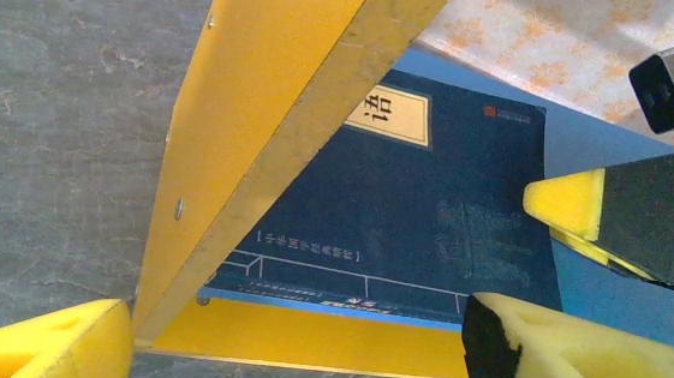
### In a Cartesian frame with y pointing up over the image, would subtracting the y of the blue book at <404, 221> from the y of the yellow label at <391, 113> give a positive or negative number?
Positive.

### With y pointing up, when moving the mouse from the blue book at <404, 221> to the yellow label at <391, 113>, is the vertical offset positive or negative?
Positive.

